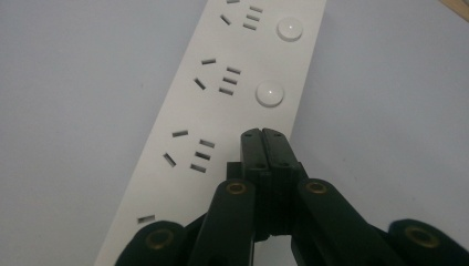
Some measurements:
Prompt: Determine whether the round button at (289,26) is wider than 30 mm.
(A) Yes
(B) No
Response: B

